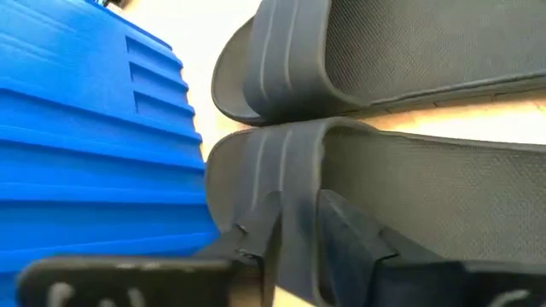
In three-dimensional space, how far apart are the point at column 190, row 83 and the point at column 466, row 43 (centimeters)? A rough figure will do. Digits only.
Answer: 24
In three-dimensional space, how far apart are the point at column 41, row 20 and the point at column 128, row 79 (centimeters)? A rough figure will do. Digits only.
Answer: 6
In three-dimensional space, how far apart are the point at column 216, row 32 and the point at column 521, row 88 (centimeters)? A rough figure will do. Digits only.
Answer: 24
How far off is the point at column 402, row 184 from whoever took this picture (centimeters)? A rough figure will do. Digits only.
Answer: 14
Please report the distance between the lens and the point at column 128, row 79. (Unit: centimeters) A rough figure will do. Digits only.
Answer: 22
